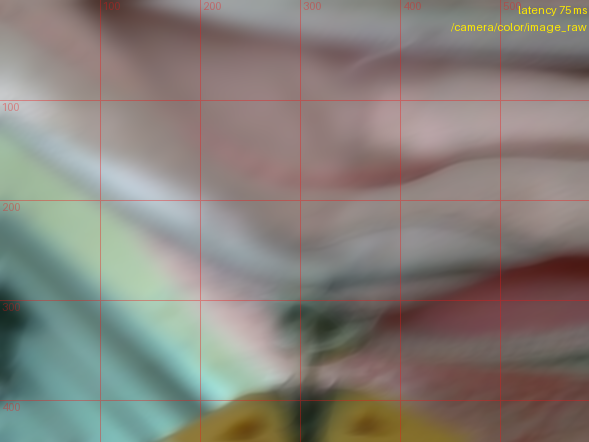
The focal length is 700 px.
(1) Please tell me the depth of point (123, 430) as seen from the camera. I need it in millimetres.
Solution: 287 mm.
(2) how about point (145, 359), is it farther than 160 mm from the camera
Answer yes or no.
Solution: Yes.
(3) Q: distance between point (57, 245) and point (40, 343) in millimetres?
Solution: 47 mm.
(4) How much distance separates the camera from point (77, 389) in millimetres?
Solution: 299 mm.
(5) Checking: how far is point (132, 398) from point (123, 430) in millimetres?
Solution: 16 mm.
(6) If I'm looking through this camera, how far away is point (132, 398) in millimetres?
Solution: 281 mm.
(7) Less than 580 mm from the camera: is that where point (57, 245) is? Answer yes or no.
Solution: Yes.
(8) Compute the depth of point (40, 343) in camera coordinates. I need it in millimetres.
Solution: 310 mm.
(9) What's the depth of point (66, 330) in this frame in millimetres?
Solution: 297 mm.
